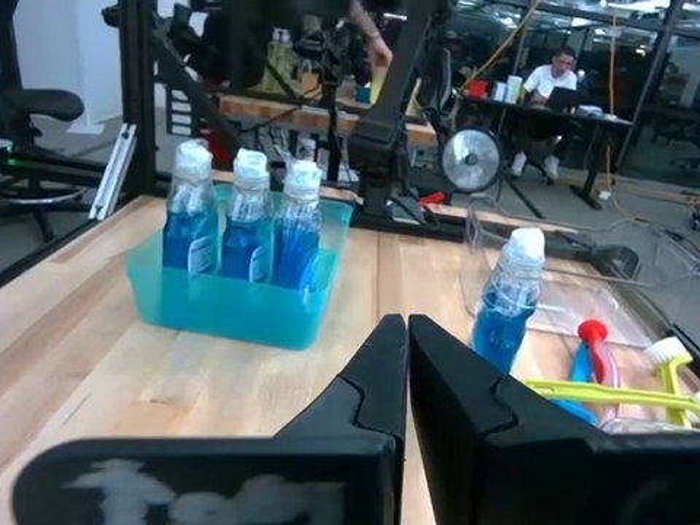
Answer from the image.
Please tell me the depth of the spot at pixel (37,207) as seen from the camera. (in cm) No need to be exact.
It's roughly 249 centimeters from the lens.
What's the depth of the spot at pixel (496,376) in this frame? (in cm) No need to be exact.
Estimated at 8 centimeters.
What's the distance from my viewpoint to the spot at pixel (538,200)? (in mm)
4089 millimeters.
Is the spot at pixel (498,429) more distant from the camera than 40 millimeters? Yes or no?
yes
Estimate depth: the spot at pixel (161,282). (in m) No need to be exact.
Maybe 0.43 meters.
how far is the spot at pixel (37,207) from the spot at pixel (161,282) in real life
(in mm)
About 2517 millimeters, straight-line.
